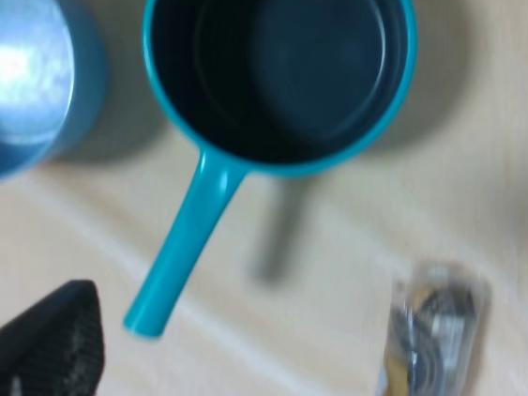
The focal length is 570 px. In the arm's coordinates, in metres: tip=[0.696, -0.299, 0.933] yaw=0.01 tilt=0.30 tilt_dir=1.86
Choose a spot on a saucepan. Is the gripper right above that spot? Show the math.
Saucepan: pixel (282, 50)
Going straight down, the gripper lands at: (324, 190)
Gap right in the picture ≈ -0.022 m
Gap up in the picture ≈ 0.074 m
Picture right, in the arm's axes = (cos(yaw), sin(yaw)) = (cos(0.01), sin(0.01)) = (1.000, 0.010)
Picture up, in the arm's axes = (-sin(yaw), cos(yaw)) = (-0.010, 1.000)
Move = gap right · picture right + gap up · picture up = -0.022 · (1.000, 0.010) + 0.074 · (-0.010, 1.000) = (-0.023, 0.074) m
New position = tip + move = (0.696, -0.299) + (-0.023, 0.074) = (0.673, -0.225) m
Length of the move = √((-0.023)² + 0.074²) = 0.077 m
Lined up (within 0.02 m)? 0.077 ≥ 0.02, so no
